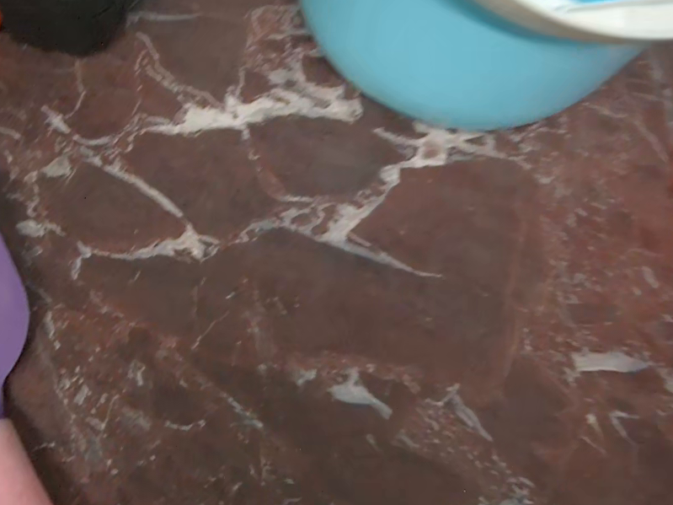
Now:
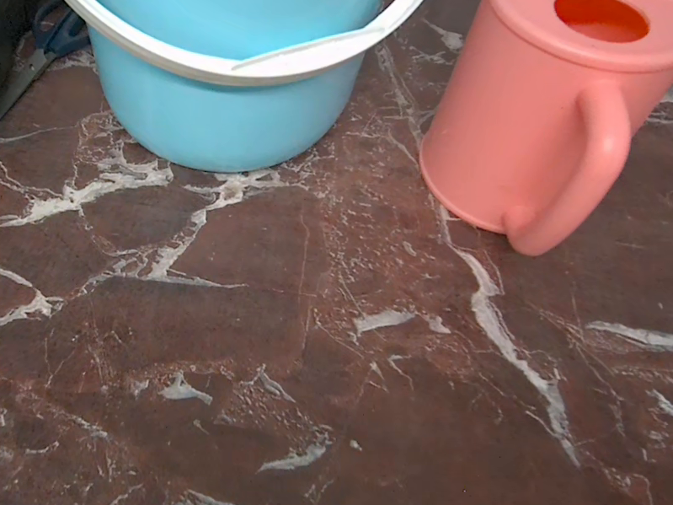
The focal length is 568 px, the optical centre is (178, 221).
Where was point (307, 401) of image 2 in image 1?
[505, 444]
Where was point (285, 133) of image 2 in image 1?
[532, 95]
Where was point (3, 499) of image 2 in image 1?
[137, 476]
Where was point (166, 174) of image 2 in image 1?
[352, 108]
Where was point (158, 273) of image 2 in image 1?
[335, 236]
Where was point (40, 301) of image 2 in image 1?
[190, 238]
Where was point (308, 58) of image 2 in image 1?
[663, 19]
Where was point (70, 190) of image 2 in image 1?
[233, 101]
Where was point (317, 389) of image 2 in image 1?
[519, 432]
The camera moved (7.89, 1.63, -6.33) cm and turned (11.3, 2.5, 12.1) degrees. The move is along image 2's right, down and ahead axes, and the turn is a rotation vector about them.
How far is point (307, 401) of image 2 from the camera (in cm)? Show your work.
Match in image 1: (505, 444)
Lens distortion: small, but non-square pixels can throw off triangulation
Depth ≈ 28.1 cm
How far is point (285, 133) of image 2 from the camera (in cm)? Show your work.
Match in image 1: (532, 95)
Lens distortion: small, but non-square pixels can throw off triangulation
Depth ≈ 33.0 cm
